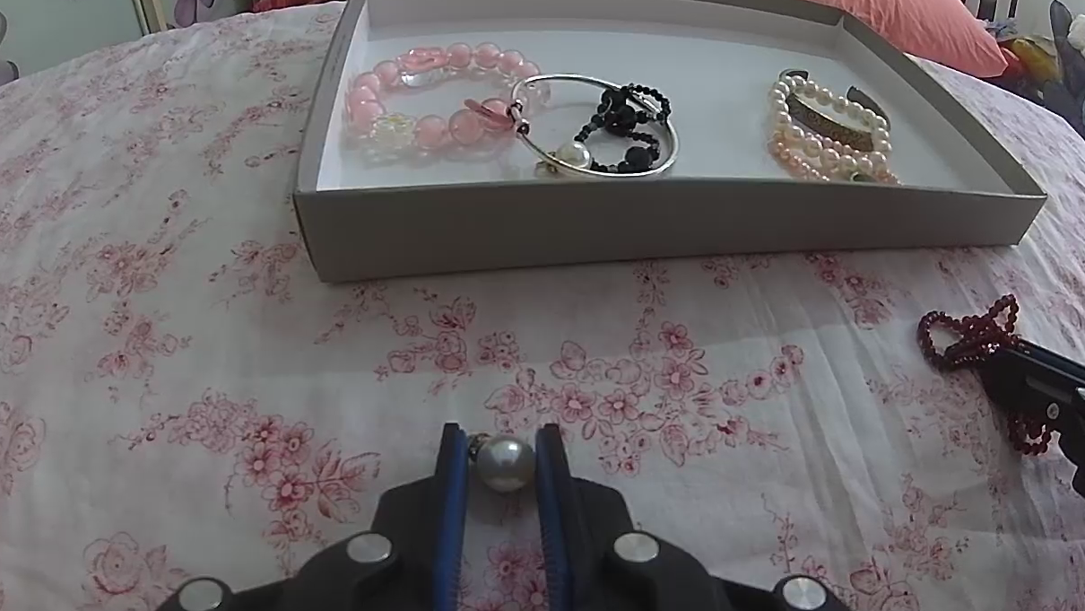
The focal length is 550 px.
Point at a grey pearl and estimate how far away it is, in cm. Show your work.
Position in the image: (506, 461)
Edges: (504, 435), (504, 493)
Size in the image = 493 - 435 = 58 px
Actual size ≈ 1.3 cm
Depth = focal length * actual size / size in the image = 550 * 1.3 / 58 = 12.3 cm
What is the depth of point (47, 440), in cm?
12.1
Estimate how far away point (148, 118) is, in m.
0.231
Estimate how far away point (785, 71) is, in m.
0.248
